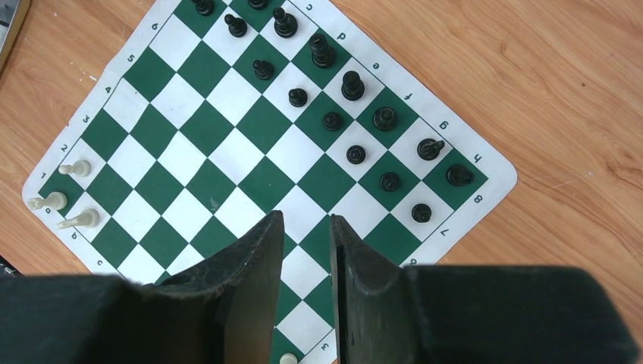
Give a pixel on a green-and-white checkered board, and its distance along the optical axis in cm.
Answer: (189,160), 29.5 cm
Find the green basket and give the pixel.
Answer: green basket not found
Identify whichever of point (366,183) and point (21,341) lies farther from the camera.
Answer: point (366,183)
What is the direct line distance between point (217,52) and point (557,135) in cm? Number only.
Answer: 28.7
